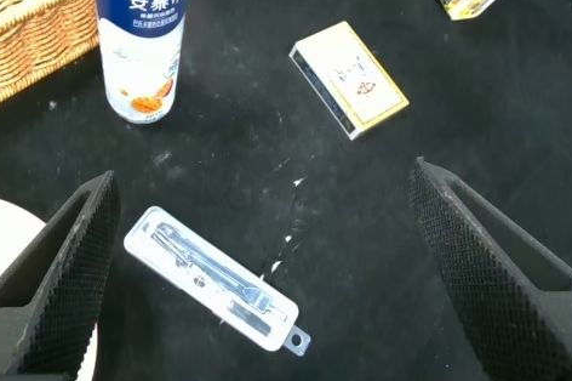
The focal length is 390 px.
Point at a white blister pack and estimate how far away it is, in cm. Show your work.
Pixel: (162, 243)
Edge pixels: (135, 224), (307, 345)
Size in pixels = √((307 − 135)² + (345 − 224)²) = 210 px
Physical size ≈ 14.4 cm
Depth = focal length × physical size / size in pixels = 390 × 14.4 / 210 = 26.7 cm
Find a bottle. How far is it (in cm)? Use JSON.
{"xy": [141, 0], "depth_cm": 18.5}
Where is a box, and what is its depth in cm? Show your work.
Pixel: (352, 83)
Edge pixels: (316, 34), (380, 121)
Size in pixels = √((380 − 316)² + (121 − 34)²) = 108 px
Physical size ≈ 9.6 cm
Depth = focal length × physical size / size in pixels = 390 × 9.6 / 108 = 34.7 cm
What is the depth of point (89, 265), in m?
0.096
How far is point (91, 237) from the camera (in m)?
0.098
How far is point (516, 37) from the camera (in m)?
0.432
